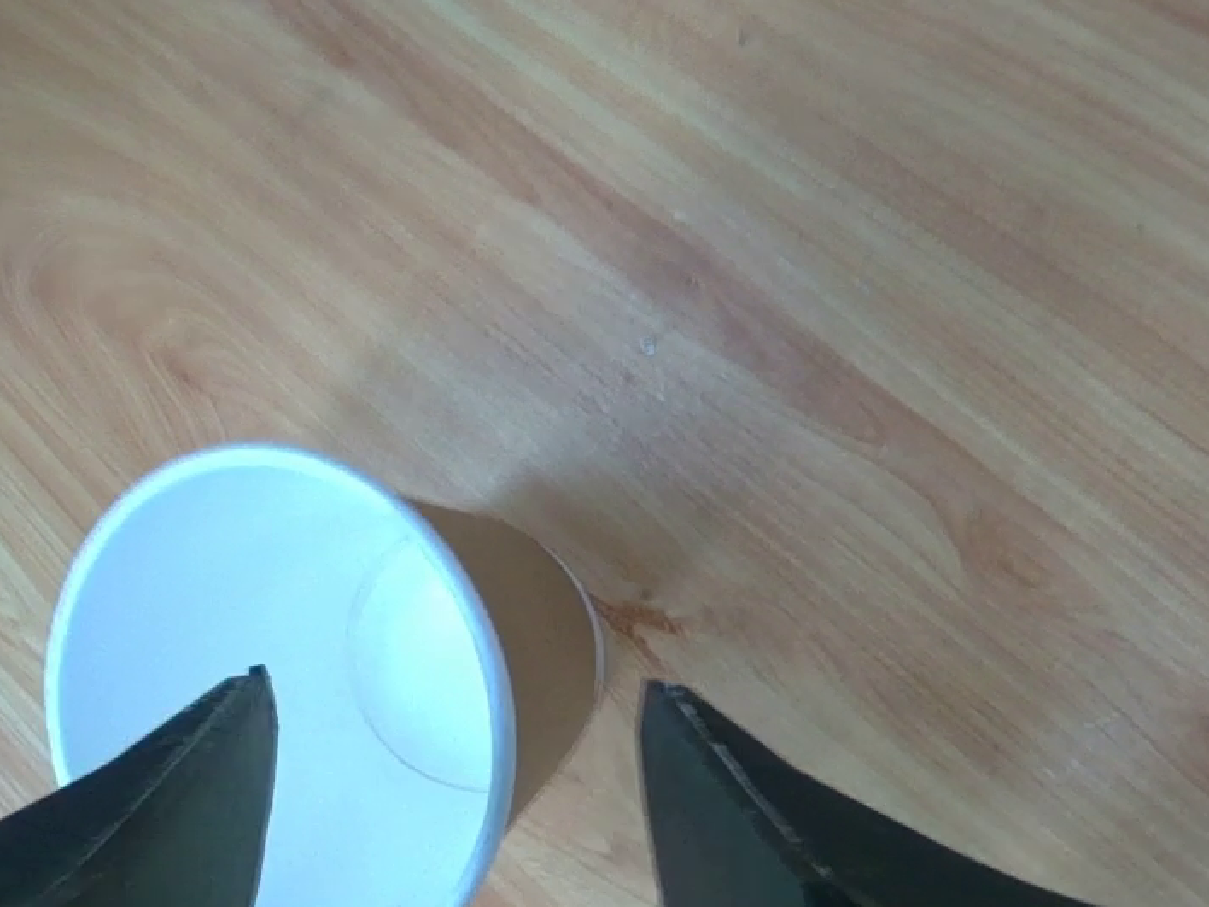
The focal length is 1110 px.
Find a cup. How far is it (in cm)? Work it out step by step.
Location: (192, 598)
Edge pixels: (77, 553), (501, 836)
Span in pixels = sqrt((501 - 77)**2 + (836 - 553)**2) = 510 px
True span ~ 8.4 cm
Distance from the camera = focal length * true span / span in pixels = 1110 * 8.4 / 510 = 18.3 cm
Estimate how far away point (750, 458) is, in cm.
23.3
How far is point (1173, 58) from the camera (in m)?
0.197
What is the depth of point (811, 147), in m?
0.223
